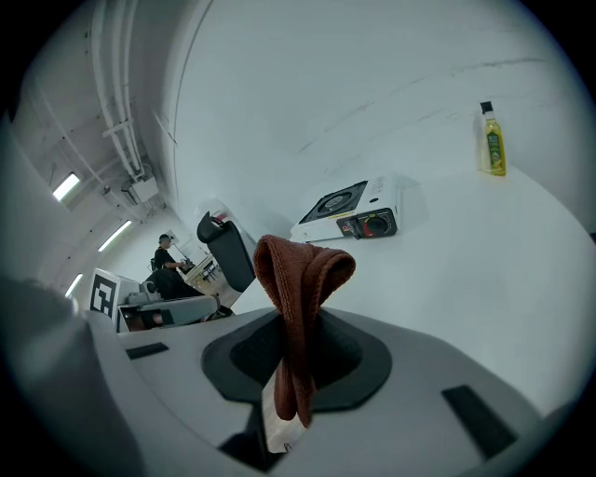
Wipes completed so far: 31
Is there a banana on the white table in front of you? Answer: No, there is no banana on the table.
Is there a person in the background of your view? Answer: Yes, there is a person in the background on the left.
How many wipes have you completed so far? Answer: I have completed 31 wipes so far.
How far does the cloth at (300, 297) lie from the point of view of this shot? Roughly is fine. Answer: 3 inches
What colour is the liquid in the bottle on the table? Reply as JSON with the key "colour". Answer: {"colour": "yellow"}
Out of the stove at (353, 211) and the point at (233, 205), which is closer in? Answer: the stove at (353, 211)
